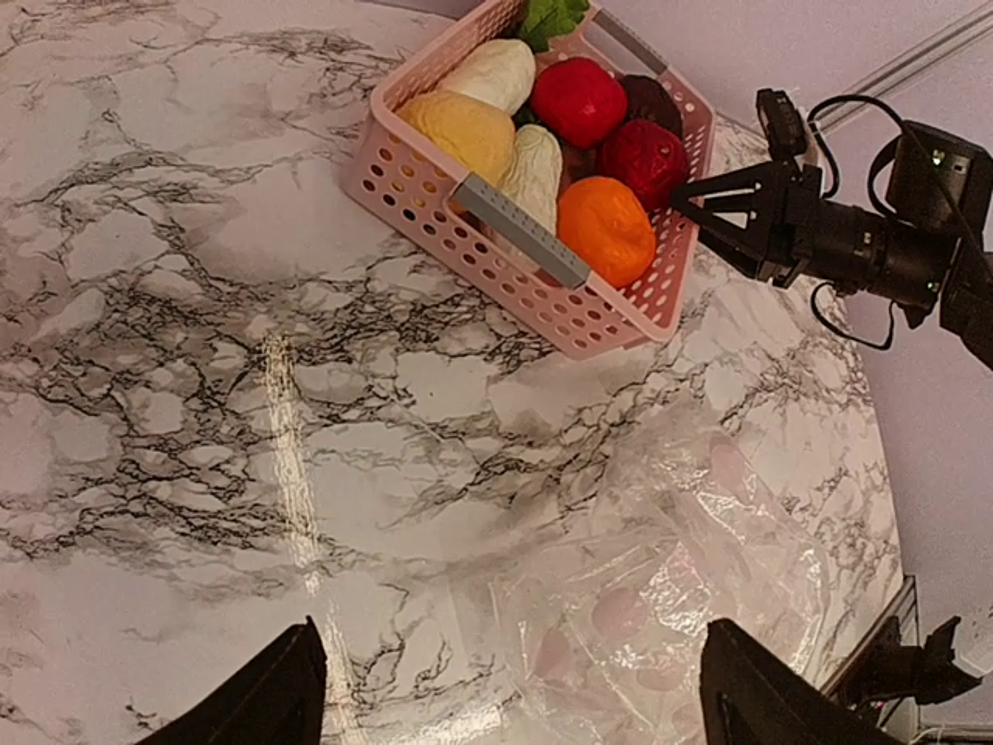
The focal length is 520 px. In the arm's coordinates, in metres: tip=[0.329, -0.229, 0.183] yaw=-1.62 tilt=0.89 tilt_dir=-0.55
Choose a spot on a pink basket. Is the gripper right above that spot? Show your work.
Pink basket: at (401, 177)
Where the gripper would land: (334, 587)
Error right in the picture ~ 0.007 m
Error up in the picture ~ 0.209 m
Picture right, in the arm's axes = (cos(yaw), sin(yaw)) = (cos(-1.62), sin(-1.62)) = (-0.049, -0.999)
Picture up, in the arm's axes = (-sin(yaw), cos(yaw)) = (0.999, -0.049)
Move = error right * picture right + error up * picture up = 0.007 * (-0.049, -0.999) + 0.209 * (0.999, -0.049) = (0.208, -0.017) m
Goal = tip + move = (0.329, -0.229) + (0.208, -0.017) = (0.537, -0.246) m
Length of the move = sqrt(0.208**2 + (-0.017)**2) = 0.209 m
Lined up (within 0.02 m)? 0.209 >= 0.02, so no
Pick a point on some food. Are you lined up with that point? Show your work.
Food: at (605, 225)
Where the gripper would land: (334, 587)
Error right in the picture ~ 0.141 m
Error up in the picture ~ 0.216 m
Picture right, in the arm's axes = (cos(yaw), sin(yaw)) = (cos(-1.62), sin(-1.62)) = (-0.049, -0.999)
Picture up, in the arm's axes = (-sin(yaw), cos(yaw)) = (0.999, -0.049)
Move = error right * picture right + error up * picture up = 0.141 * (-0.049, -0.999) + 0.216 * (0.999, -0.049) = (0.209, -0.151) m
Goal = tip + move = (0.329, -0.229) + (0.209, -0.151) = (0.538, -0.380) m
Length of the move = sqrt(0.209**2 + (-0.151)**2) = 0.258 m
Lined up (within 0.02 m)? 0.258 >= 0.02, so no
